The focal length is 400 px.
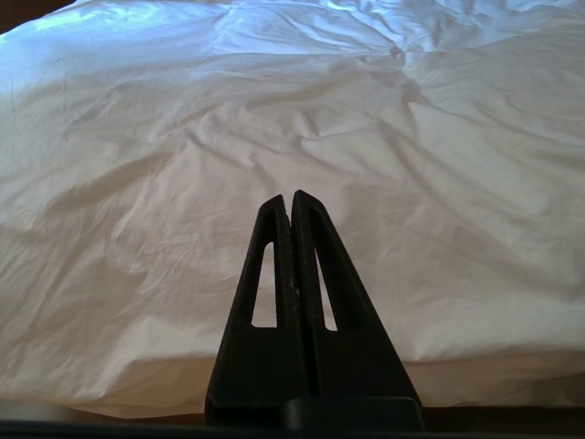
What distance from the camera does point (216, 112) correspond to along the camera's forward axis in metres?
0.43

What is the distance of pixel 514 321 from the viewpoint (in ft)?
1.06

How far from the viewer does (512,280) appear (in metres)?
0.33

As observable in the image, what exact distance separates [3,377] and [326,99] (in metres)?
0.44

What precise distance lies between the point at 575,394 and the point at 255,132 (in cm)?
35.7

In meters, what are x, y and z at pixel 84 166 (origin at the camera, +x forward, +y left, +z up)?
(0.353, 0.195, 0.050)

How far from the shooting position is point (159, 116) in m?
0.42

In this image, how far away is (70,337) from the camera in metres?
0.32

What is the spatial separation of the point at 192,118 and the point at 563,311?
0.38 metres

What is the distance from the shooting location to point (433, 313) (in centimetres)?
32.9

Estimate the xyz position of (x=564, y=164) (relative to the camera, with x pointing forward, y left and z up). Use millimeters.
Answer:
(371, -238, 48)

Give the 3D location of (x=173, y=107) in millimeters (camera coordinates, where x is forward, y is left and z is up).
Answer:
(437, 135, 127)

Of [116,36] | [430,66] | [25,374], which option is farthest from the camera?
[116,36]

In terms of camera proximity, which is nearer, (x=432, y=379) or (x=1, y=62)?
(x=432, y=379)

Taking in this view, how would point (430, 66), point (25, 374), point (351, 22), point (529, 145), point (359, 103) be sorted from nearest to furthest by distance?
point (25, 374), point (529, 145), point (359, 103), point (430, 66), point (351, 22)

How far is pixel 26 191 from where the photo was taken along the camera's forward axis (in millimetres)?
338

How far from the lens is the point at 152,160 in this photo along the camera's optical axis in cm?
36.2

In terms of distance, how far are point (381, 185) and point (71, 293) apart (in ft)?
0.94

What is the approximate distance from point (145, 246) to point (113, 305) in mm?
60

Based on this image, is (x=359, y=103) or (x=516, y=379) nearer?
(x=516, y=379)

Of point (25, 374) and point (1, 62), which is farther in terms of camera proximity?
point (1, 62)

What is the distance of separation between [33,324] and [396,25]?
29.61 inches

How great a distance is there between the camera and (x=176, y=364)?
0.32 m
